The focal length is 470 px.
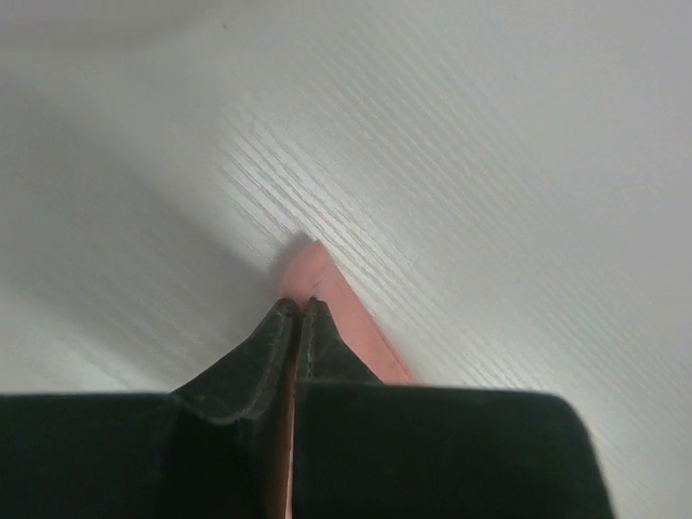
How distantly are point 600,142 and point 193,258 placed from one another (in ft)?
0.521

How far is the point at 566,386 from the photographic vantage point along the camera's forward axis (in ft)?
0.671

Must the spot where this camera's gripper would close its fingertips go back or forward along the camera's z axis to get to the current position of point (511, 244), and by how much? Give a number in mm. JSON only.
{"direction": "forward", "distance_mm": 32}

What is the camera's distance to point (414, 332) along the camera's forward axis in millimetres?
175

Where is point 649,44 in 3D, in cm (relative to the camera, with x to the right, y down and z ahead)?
(11.5, -8.2, 18.4)

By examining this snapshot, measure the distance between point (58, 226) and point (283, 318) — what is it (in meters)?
0.071

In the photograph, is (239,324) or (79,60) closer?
(79,60)

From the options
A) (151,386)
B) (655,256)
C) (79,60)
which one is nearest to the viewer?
(79,60)

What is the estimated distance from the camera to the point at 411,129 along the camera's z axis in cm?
15.9

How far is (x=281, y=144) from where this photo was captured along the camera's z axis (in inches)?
5.73

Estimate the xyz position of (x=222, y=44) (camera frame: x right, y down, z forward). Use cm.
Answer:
(-3.7, -6.4, 13.4)

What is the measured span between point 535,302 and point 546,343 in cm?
2.0

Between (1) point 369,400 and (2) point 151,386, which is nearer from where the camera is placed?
(1) point 369,400

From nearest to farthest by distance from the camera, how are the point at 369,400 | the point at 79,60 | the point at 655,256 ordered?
the point at 369,400
the point at 79,60
the point at 655,256

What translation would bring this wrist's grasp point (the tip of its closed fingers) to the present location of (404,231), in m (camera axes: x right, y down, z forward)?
(0.037, -0.027, 0.017)

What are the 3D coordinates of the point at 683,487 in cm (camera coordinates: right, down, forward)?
(16.8, 11.4, 24.3)

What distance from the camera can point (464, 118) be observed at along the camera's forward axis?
0.164 meters

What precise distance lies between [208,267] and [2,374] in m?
0.069

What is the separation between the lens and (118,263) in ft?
0.445

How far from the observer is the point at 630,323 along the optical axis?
0.687 ft

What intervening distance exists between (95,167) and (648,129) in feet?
0.669

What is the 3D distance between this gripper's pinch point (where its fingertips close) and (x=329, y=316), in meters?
0.022

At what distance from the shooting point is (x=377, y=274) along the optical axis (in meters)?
0.165

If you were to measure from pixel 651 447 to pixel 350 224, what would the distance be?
190mm

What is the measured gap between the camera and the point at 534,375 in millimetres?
198

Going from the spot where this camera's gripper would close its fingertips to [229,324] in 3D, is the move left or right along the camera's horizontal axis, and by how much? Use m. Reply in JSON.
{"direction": "left", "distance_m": 0.022}

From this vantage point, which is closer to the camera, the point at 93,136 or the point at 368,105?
the point at 93,136
